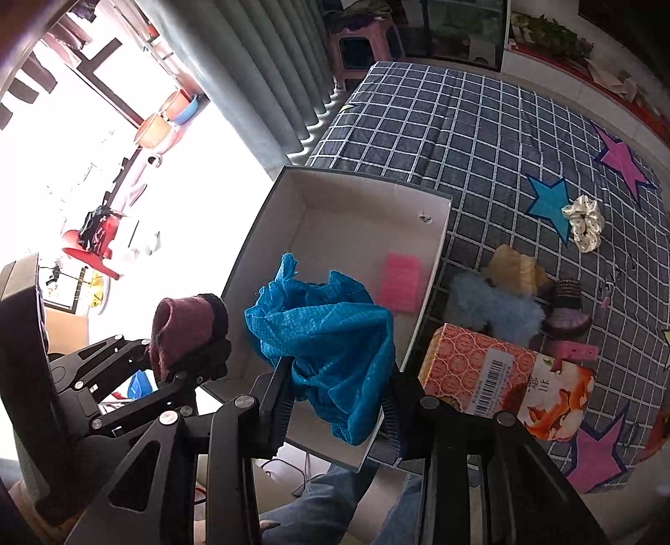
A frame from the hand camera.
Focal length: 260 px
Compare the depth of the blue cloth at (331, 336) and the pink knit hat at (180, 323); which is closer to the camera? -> blue cloth
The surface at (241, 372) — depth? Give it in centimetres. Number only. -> 32.6
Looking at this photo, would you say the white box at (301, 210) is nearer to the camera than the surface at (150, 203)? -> yes
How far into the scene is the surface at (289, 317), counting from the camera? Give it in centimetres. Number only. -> 9.3
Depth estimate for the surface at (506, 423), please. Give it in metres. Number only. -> 0.061
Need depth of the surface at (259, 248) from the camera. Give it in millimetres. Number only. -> 300
